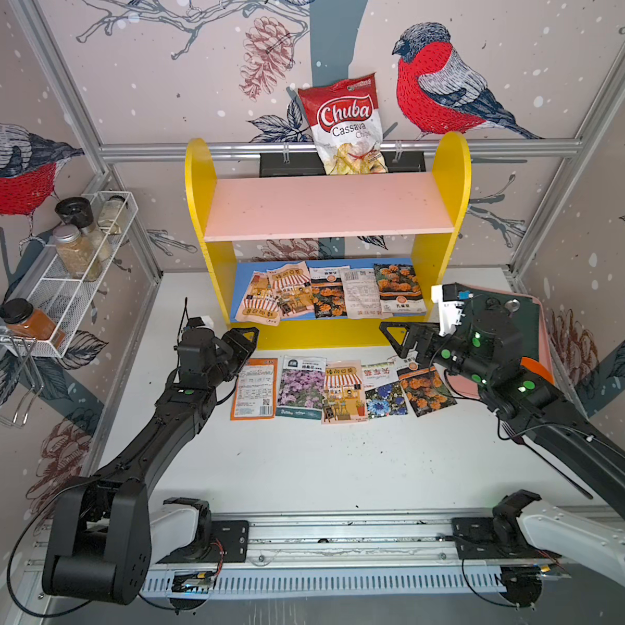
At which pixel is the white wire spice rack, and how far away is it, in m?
(66, 279), 0.786 m
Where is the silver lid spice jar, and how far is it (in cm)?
(75, 253), 72.5 cm
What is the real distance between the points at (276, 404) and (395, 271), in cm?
46.7
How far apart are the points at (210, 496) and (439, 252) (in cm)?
71.0
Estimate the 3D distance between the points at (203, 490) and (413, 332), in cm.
57.5
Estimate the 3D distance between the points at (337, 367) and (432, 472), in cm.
33.1
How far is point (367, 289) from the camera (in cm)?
98.4
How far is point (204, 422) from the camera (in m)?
0.653
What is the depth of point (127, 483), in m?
0.438
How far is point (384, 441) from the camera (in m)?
0.886
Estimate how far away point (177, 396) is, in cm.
63.6
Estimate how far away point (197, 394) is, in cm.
64.0
